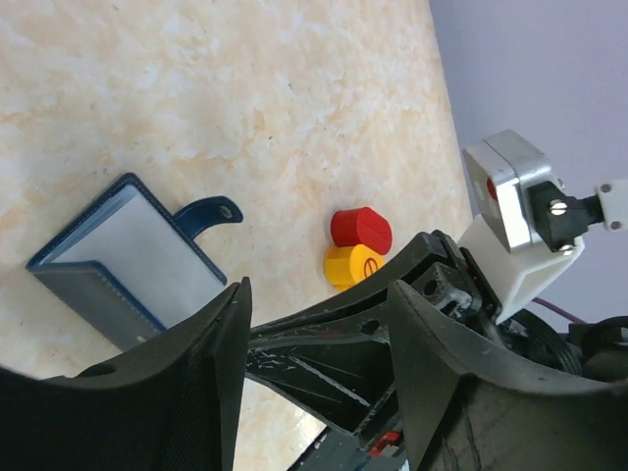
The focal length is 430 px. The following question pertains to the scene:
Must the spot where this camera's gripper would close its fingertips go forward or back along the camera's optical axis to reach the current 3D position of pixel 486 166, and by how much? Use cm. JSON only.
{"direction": "forward", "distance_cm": 2.4}

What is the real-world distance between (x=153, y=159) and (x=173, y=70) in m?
0.067

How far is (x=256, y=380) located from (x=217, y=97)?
0.212 m

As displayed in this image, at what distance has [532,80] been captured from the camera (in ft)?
2.096

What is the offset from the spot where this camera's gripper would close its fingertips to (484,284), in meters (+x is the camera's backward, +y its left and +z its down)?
(-0.041, -0.075, 0.003)

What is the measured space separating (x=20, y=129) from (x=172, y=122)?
0.302 feet

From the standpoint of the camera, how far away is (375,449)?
20.9 cm

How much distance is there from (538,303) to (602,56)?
411 mm

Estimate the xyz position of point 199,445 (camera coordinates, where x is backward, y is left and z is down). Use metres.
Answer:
(-0.083, 0.022, 0.041)

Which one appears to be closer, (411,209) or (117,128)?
(117,128)

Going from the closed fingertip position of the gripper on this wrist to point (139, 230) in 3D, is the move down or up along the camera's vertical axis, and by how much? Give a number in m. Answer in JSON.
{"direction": "up", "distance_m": 0.022}

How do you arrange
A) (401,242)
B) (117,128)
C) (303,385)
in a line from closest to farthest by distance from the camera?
(303,385)
(117,128)
(401,242)

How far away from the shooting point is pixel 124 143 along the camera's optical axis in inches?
10.37

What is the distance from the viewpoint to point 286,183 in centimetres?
37.1

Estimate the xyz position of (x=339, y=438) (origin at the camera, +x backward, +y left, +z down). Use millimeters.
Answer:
(-398, -24, 191)

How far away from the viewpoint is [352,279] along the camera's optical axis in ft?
1.274

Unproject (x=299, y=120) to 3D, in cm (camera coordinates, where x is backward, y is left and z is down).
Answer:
(-39.2, 1.3, -10.6)

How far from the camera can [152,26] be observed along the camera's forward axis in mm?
284

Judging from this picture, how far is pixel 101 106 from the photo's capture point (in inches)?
10.02

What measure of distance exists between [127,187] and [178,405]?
0.207 m

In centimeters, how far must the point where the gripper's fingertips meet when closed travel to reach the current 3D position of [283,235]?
21.8

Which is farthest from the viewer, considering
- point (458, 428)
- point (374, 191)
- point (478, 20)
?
point (478, 20)

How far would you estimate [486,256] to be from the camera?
0.640 ft

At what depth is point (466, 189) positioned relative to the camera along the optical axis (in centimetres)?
69.7

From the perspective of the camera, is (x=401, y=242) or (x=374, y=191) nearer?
(x=374, y=191)

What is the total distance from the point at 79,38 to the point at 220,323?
0.230m

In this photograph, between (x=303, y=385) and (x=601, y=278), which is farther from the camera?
(x=601, y=278)
